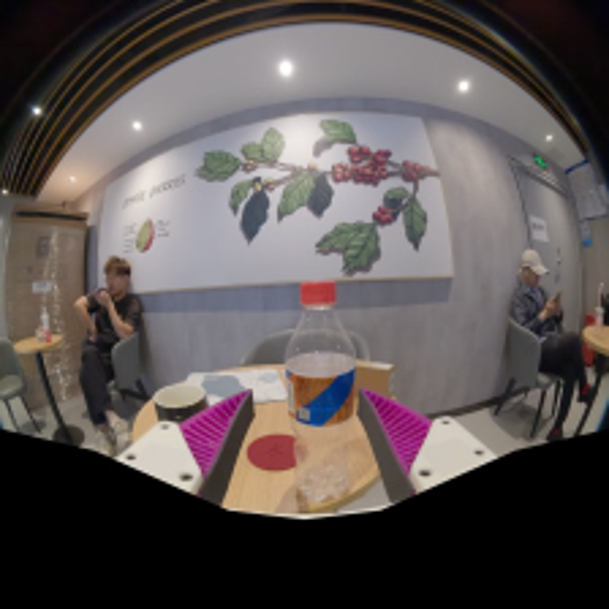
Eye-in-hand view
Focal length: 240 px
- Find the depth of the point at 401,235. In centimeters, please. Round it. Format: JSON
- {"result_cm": 130}
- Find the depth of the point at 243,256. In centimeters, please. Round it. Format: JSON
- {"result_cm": 142}
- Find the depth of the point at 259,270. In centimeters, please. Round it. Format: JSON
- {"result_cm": 141}
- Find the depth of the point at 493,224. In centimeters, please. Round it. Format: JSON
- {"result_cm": 124}
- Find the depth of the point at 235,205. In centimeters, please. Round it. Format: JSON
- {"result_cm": 139}
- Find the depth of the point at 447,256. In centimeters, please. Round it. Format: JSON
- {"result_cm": 127}
